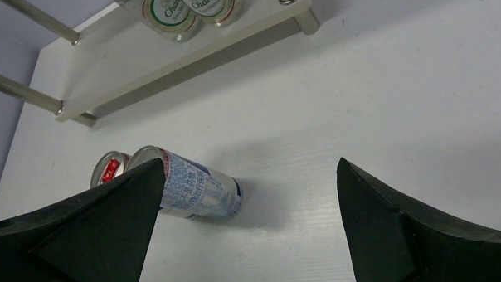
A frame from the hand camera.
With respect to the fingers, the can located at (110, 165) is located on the left.
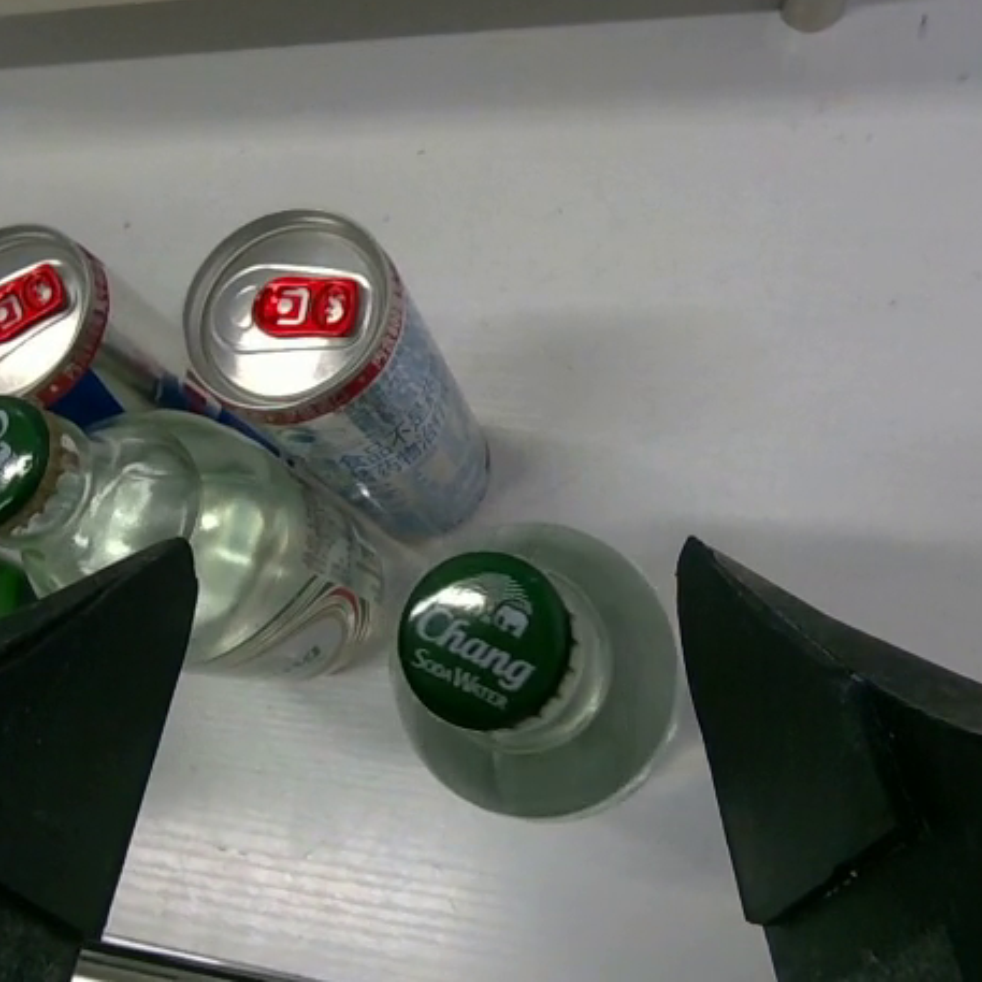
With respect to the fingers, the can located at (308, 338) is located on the left.
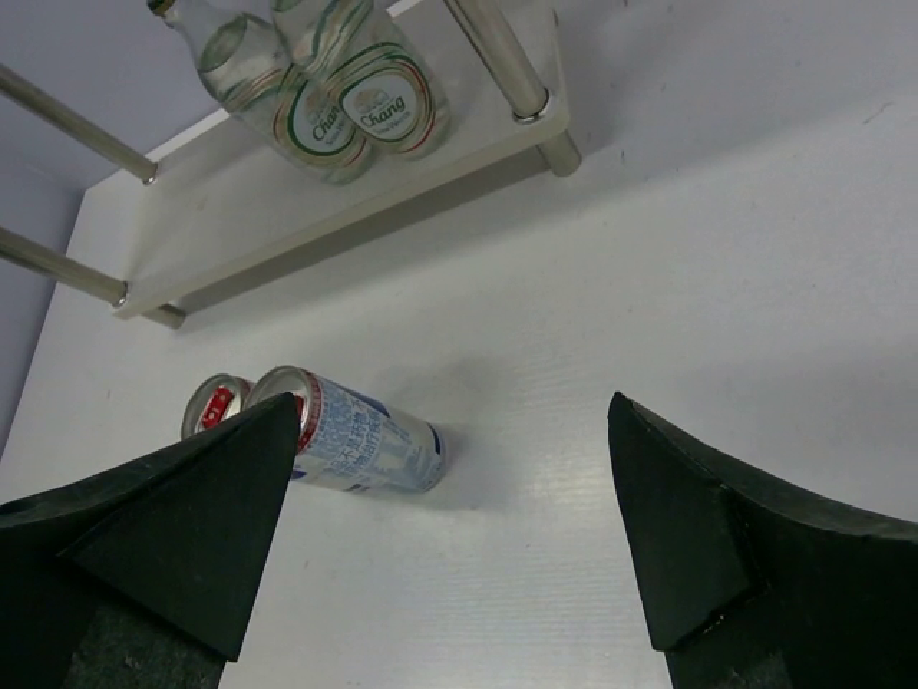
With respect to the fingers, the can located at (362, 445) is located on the left.
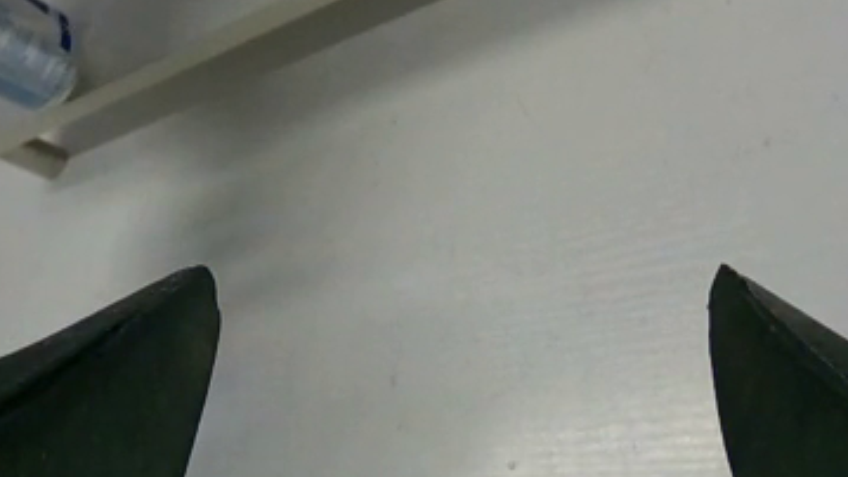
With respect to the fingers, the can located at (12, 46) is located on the left.
